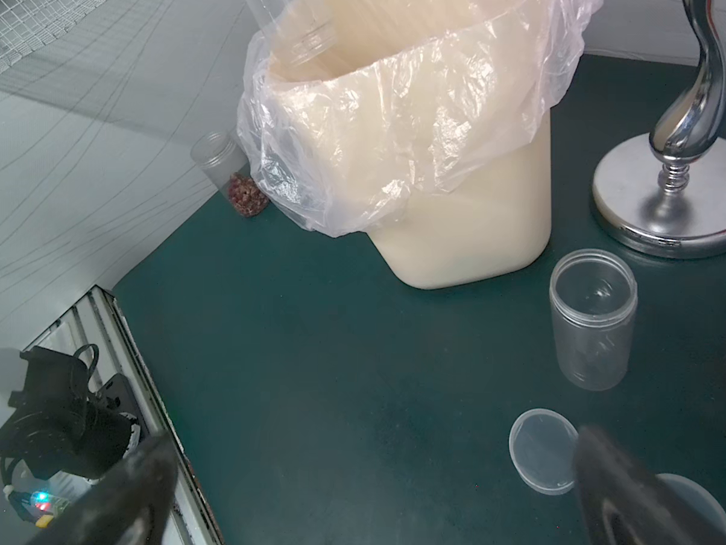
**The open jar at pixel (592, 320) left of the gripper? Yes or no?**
no

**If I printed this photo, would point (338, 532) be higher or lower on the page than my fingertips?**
Lower.

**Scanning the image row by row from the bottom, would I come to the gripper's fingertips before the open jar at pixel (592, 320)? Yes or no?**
Yes.

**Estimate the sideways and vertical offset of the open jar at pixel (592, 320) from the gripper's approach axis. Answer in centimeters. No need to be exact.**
Right 14 cm and down 8 cm.

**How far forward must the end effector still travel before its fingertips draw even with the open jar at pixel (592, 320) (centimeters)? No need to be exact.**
About 15 cm.

